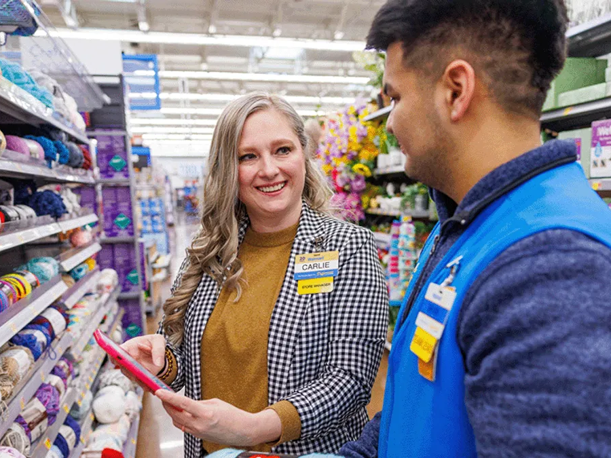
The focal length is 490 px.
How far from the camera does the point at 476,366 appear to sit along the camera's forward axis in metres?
0.58

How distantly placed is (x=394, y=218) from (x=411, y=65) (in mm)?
4982

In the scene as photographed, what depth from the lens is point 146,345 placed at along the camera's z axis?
5.13ft

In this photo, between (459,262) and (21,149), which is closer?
(459,262)

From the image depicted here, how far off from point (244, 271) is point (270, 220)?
19 centimetres

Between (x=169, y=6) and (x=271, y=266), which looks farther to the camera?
(x=169, y=6)

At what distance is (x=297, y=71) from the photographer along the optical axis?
13.3m

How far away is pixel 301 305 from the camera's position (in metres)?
1.46

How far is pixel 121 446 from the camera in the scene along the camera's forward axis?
313cm

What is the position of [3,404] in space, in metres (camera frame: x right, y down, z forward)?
(-1.08, 0.63, 1.84)

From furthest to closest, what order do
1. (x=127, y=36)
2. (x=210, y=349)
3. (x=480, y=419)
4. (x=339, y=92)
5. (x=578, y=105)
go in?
(x=339, y=92) > (x=127, y=36) > (x=578, y=105) > (x=210, y=349) > (x=480, y=419)

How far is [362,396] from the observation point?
141 centimetres

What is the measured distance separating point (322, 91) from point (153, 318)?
13171mm

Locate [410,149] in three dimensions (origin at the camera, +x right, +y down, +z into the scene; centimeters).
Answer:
(16, -12, 75)

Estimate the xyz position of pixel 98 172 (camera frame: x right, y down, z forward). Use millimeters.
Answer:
(-1785, -493, 4360)

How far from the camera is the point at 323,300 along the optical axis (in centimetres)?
145

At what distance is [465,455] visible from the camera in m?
0.64

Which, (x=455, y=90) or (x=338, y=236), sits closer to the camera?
(x=455, y=90)

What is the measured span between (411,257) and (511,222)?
13.0 feet

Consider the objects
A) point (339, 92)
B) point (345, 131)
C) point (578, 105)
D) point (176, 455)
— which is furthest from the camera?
point (339, 92)

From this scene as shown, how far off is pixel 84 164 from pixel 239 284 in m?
2.78

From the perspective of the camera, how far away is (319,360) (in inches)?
57.2

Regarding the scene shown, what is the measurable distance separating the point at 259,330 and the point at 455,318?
931mm
